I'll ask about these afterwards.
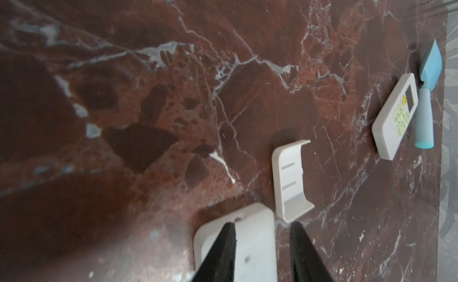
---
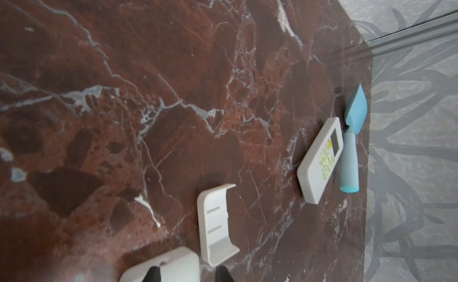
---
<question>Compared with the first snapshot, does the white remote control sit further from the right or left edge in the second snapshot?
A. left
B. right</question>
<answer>B. right</answer>
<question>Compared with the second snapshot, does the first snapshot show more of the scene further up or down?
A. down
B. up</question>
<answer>A. down</answer>
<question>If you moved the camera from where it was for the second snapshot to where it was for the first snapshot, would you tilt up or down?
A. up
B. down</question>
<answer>B. down</answer>
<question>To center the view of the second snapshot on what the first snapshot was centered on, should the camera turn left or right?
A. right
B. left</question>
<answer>B. left</answer>
